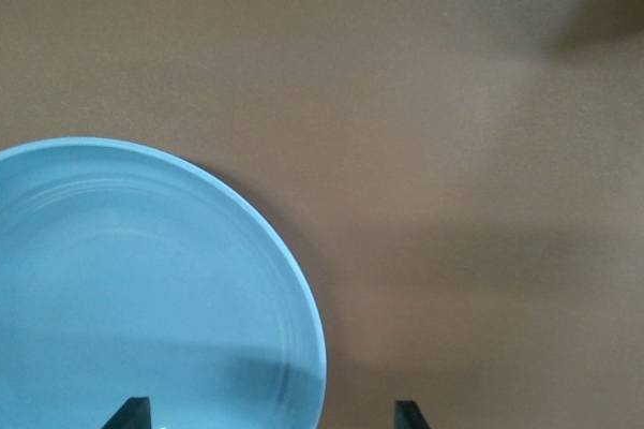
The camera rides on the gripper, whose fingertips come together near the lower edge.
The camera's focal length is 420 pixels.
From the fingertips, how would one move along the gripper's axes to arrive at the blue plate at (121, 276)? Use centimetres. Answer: 7.6 cm to the left, 4.7 cm up, 4.0 cm forward.
